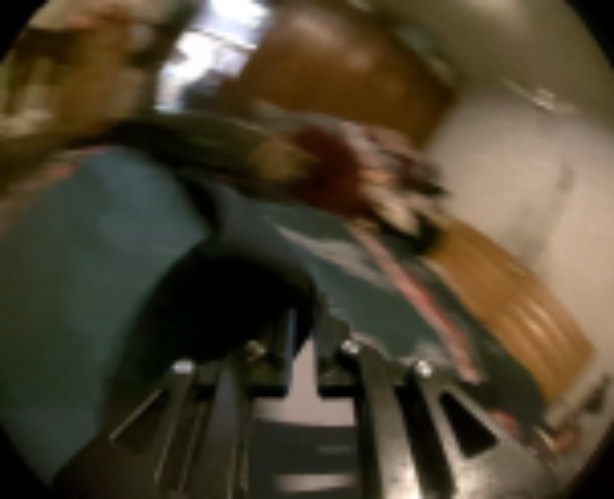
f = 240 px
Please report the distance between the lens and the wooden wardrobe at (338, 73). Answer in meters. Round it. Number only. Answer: 1.4
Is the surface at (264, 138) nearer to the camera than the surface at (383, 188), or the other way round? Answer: surface at (264, 138)
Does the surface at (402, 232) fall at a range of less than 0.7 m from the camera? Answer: No.
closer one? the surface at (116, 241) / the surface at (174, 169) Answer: surface at (116, 241)
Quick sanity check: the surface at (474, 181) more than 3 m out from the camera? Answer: No.
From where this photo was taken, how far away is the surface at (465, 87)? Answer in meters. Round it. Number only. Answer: 1.5
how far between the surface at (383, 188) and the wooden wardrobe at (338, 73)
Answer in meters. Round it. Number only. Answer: 1.0
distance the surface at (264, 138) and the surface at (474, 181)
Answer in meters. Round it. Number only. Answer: 1.5
